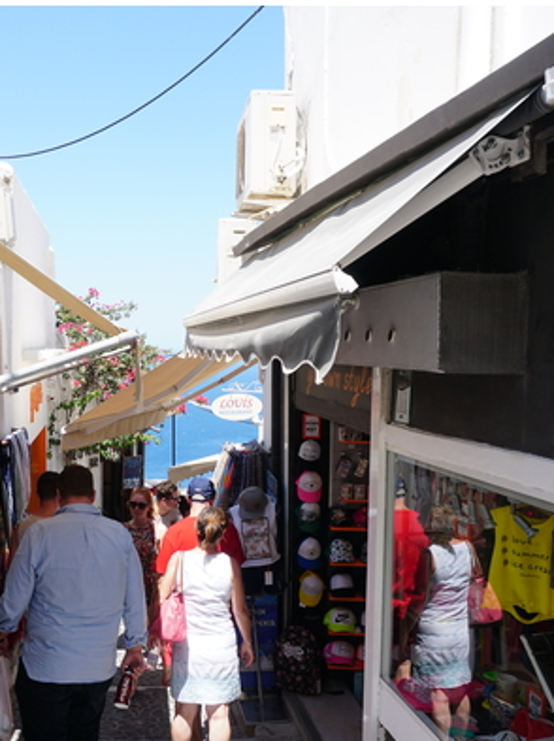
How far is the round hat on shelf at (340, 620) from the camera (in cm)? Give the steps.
Edges: (323, 620), (357, 620)
True size ≈ 30.8 cm
Size in the image = 357 − 323 = 34 px
Focal length ≈ 760 px
Distance from the camera = focal length × true size ÷ size in the image = 760 × 30.8 ÷ 34 = 688.5 cm
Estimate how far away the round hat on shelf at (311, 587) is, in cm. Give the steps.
Edges: (311, 571), (311, 608)
True size ≈ 34.5 cm
Size in the image = 608 − 571 = 37 px
Distance from the camera = focal length × true size ÷ size in the image = 760 × 34.5 ÷ 37 = 708.6 cm
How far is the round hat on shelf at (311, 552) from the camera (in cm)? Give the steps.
Edges: (309, 536), (309, 568)
True size ≈ 31.1 cm
Size in the image = 568 − 536 = 32 px
Distance from the camera = focal length × true size ÷ size in the image = 760 × 31.1 ÷ 32 = 738.6 cm
